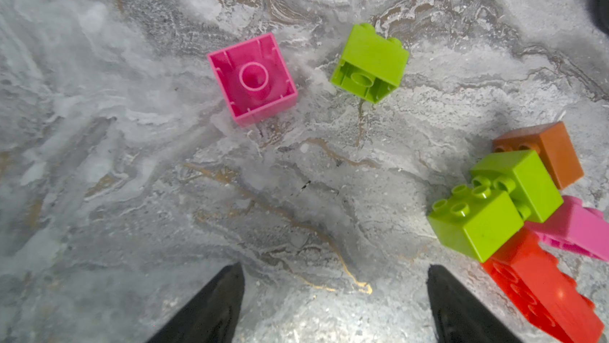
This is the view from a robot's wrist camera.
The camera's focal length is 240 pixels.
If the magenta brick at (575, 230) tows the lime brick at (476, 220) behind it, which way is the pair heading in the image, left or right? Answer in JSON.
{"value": "right"}
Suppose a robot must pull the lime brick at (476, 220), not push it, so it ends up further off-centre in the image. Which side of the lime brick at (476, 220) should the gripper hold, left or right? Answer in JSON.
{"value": "right"}
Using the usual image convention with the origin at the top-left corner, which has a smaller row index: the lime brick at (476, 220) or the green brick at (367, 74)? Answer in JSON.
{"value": "the green brick"}
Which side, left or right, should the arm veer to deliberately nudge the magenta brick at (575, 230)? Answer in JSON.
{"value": "right"}
